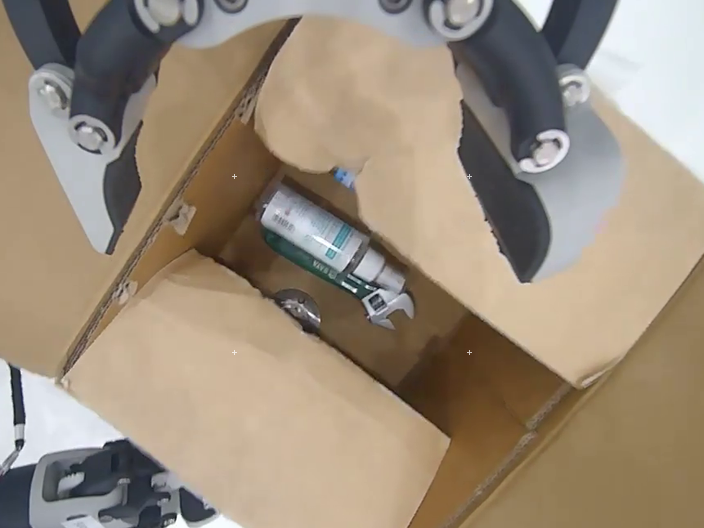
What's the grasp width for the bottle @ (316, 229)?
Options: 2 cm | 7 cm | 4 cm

4 cm

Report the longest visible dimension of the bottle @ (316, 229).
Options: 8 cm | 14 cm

14 cm

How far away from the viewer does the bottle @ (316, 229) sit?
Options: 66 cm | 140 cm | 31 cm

31 cm

